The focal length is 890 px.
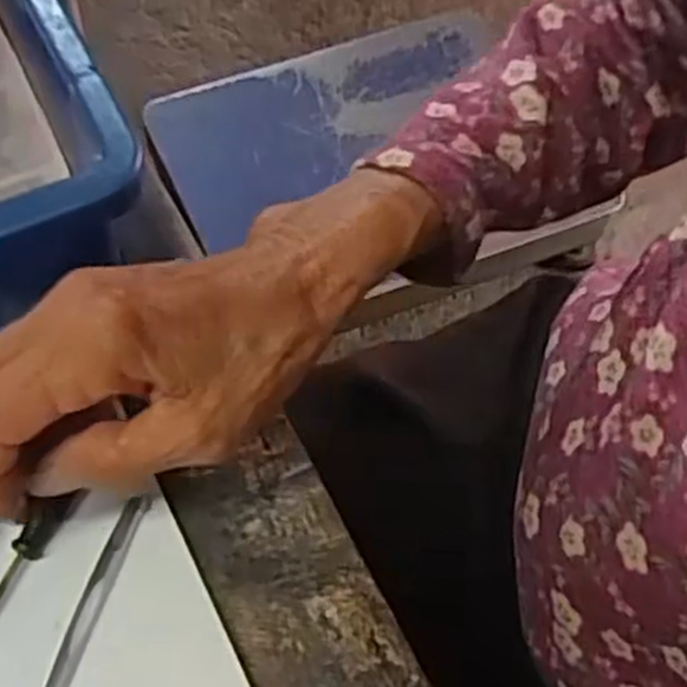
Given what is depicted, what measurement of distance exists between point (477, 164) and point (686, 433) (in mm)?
107

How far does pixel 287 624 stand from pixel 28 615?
0.289ft

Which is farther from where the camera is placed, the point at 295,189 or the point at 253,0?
the point at 253,0

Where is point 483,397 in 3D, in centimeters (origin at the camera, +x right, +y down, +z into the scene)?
(6.2, 2.5, 40.8)

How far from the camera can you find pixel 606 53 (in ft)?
1.05

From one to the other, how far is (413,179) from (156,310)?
98mm

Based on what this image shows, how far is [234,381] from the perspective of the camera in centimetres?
25.0

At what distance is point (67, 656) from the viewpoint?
27.6cm

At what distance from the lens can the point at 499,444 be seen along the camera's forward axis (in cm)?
39.4

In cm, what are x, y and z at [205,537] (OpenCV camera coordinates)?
(-4.9, 6.8, 30.4)

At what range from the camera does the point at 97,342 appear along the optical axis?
0.23m

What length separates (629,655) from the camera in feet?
0.89

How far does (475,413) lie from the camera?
1.320ft

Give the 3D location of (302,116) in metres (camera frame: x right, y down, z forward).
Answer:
(-0.059, -0.306, 1.237)

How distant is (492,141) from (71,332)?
0.15 meters

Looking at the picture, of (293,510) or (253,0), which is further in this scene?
(253,0)

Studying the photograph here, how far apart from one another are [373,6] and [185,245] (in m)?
1.37

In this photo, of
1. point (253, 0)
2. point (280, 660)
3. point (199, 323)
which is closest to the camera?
point (199, 323)

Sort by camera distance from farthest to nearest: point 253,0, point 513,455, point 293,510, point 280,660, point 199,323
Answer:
point 253,0 → point 513,455 → point 293,510 → point 280,660 → point 199,323

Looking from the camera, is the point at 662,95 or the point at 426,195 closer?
the point at 426,195

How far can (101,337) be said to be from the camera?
230 mm

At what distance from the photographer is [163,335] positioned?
0.784 feet

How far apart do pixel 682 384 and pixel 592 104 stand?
0.368 feet
